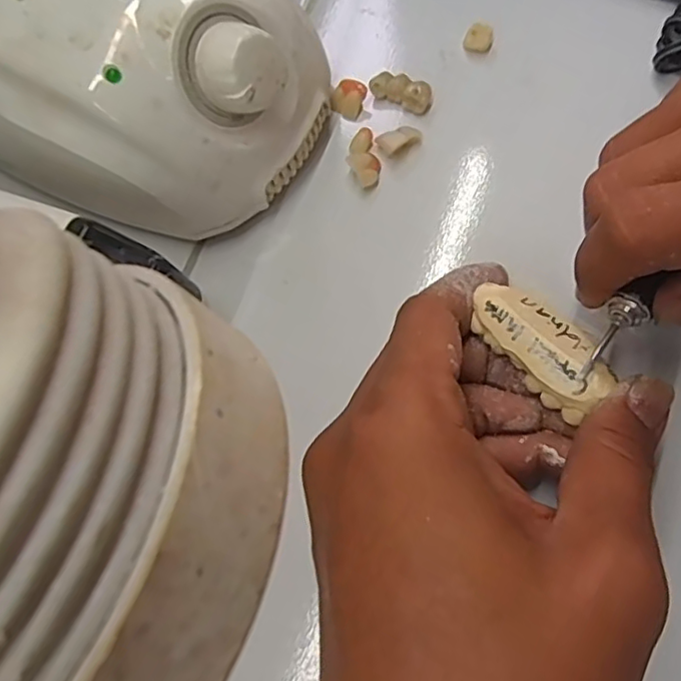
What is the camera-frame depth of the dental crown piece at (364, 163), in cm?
25.2
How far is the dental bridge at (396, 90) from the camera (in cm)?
26.1
